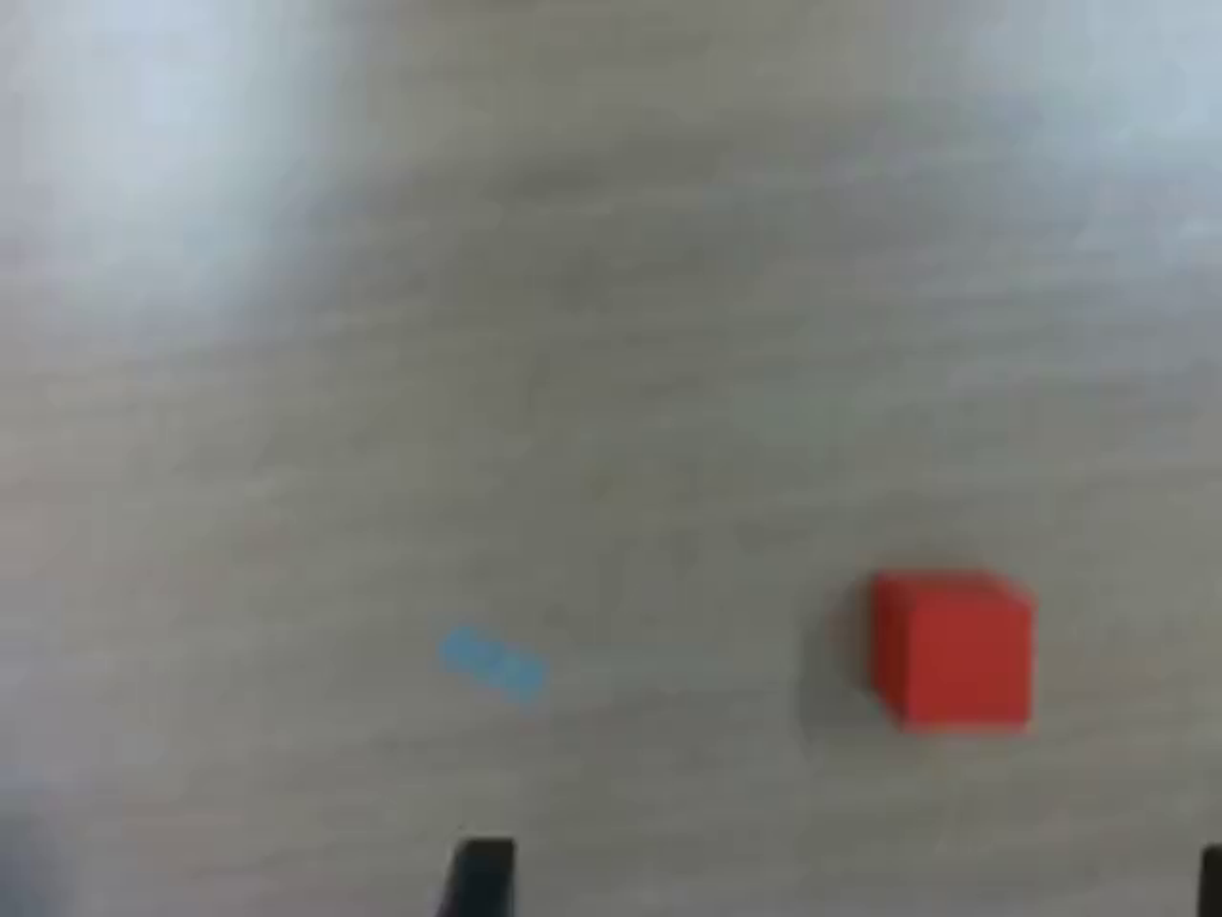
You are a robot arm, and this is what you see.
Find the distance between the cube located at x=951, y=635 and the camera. The camera is 9.1 inches from the cube located at x=951, y=635.
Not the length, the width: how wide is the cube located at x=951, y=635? I'd put it at 1.3 inches.
